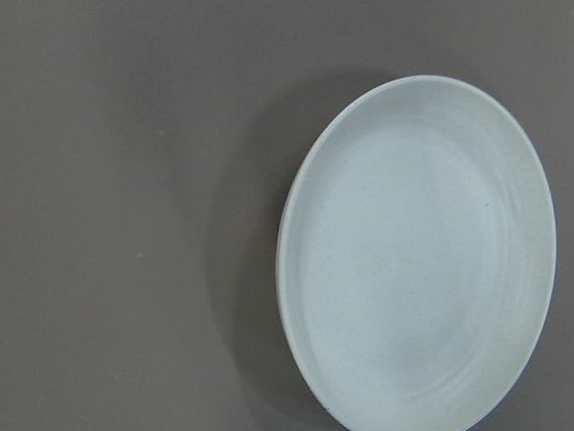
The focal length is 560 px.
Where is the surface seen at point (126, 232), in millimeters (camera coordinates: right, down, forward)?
(-71, 7, 244)

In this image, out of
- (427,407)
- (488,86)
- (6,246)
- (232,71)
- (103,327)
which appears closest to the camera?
(6,246)

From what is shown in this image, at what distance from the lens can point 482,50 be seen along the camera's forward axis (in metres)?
0.359

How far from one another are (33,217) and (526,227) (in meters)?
0.295

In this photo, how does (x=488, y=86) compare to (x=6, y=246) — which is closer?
(x=6, y=246)

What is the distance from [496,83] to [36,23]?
0.275m

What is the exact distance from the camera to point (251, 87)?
27.5 centimetres

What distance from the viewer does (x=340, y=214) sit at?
30.4 centimetres

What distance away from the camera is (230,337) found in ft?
0.898

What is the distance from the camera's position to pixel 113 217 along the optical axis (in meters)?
0.241

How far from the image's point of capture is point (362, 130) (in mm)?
304

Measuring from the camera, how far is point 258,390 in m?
0.283

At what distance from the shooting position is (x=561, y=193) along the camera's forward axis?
0.407 metres

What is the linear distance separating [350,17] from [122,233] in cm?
16.7

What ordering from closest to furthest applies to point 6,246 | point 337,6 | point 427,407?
point 6,246
point 337,6
point 427,407

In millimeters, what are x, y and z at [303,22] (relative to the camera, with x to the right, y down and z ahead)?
(8, -98, 289)

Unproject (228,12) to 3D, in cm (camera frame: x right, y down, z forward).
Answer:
(-2.8, -9.6, 26.7)

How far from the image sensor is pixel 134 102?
244mm

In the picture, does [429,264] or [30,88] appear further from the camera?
[429,264]

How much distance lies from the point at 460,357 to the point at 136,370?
8.02 inches

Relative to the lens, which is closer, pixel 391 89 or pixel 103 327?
pixel 103 327

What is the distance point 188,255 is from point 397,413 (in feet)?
0.512

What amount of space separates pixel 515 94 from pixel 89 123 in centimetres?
27.5
